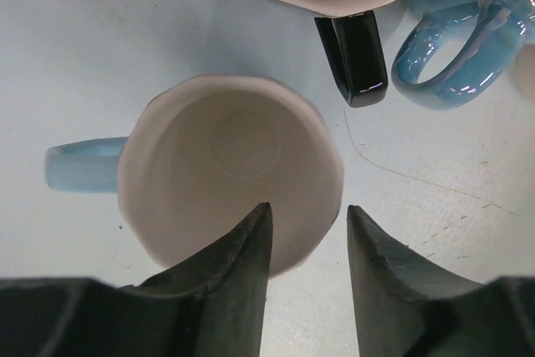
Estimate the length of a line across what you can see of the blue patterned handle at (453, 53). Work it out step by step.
Physical size ≈ 5.1 cm
Endpoints: (411, 99), (502, 2)
Apparent size = √((502 − 411)² + (99 − 2)²) = 133 px
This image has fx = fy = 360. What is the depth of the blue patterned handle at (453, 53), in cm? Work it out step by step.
Depth = focal length × physical size / apparent size = 360 × 5.1 / 133 = 13.8 cm
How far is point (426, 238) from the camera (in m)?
0.283
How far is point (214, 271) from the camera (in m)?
0.081
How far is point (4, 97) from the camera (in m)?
0.218
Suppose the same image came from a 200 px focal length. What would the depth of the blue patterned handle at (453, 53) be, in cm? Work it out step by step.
Depth = focal length × physical size / apparent size = 200 × 5.1 / 133 = 7.7 cm
